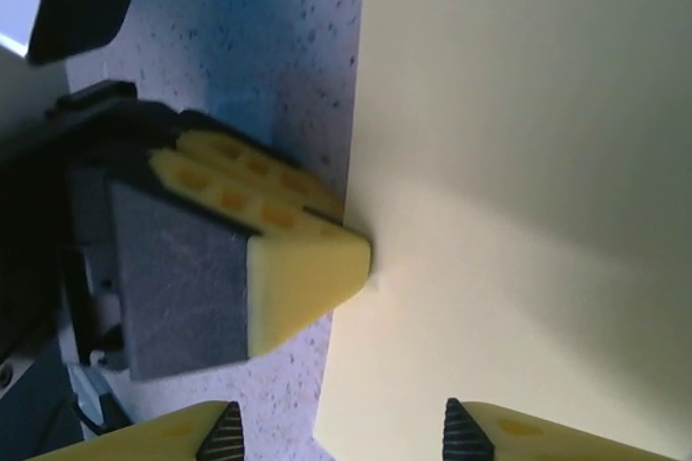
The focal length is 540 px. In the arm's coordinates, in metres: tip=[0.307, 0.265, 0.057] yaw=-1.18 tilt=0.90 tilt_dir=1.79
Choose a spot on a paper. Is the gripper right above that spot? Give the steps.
Paper: pixel (561, 171)
Going straight down, the gripper lands at: (512, 333)
Gap right in the picture ≈ 0.007 m
Gap up in the picture ≈ 0.039 m
Picture right, in the arm's axes = (cos(yaw), sin(yaw)) = (cos(-1.18), sin(-1.18)) = (0.381, -0.925)
Picture up, in the arm's axes = (-sin(yaw), cos(yaw)) = (0.925, 0.381)
Move = gap right · picture right + gap up · picture up = 0.007 · (0.381, -0.925) + 0.039 · (0.925, 0.381) = (0.039, 0.008) m
Target = tip + move = (0.307, 0.265) + (0.039, 0.008) = (0.346, 0.273) m
Length of the move = √(0.039² + 0.008²) = 0.040 m
Lined up (within 0.02 m)? 0.040 ≥ 0.02, so no
